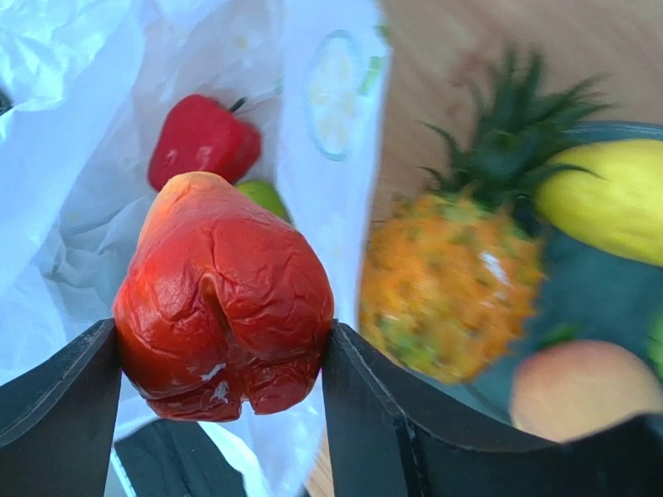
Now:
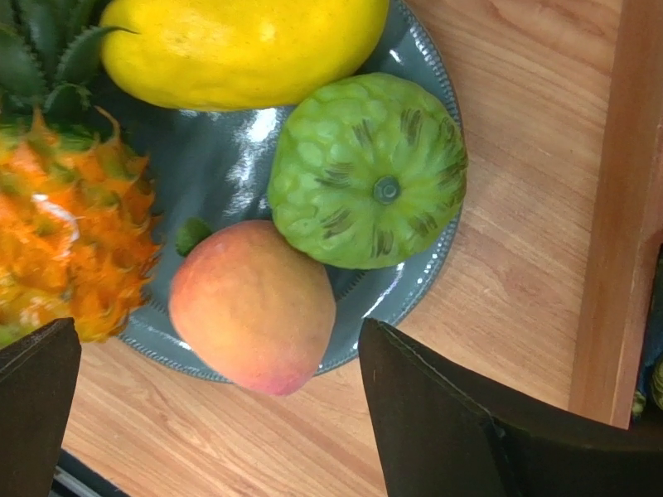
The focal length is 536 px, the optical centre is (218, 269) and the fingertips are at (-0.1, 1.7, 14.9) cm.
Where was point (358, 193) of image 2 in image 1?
out of view
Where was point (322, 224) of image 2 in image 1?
out of view
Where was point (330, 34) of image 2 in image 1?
out of view
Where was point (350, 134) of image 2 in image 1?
out of view
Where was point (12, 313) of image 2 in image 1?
[430, 328]
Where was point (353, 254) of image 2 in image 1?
out of view
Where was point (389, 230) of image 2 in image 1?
out of view
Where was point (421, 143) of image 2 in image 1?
out of view
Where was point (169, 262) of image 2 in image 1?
[521, 346]
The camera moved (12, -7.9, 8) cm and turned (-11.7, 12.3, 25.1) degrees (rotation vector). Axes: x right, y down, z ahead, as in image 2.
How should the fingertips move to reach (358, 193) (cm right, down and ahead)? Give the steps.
Same point in image 1: out of view, so can't triangulate
Depth by eye ≈ 18.6 cm
Right of the camera = (x - centre x) · depth / focal length = (358 - 218) · 18.6 / 536 = 4.9 cm
Down from the camera = (y - centre y) · depth / focal length = (193 - 269) · 18.6 / 536 = -2.6 cm
Offset = (right, down, depth) - fingertips = (4.9, -2.6, 18.6) - (-0.1, 1.7, 14.9) = (5.0, -4.3, 3.7) cm
Is that point where the fingertips would close? no
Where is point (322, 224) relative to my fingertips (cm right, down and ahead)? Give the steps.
Same point in image 1: out of view, so can't triangulate
Depth by eye ≈ 19.3 cm
Right of the camera = (x - centre x) · depth / focal length = (322 - 218) · 19.3 / 536 = 3.7 cm
Down from the camera = (y - centre y) · depth / focal length = (224 - 269) · 19.3 / 536 = -1.6 cm
Offset = (right, down, depth) - fingertips = (3.7, -1.6, 19.3) - (-0.1, 1.7, 14.9) = (3.8, -3.3, 4.4) cm
Is that point where the fingertips would close? no
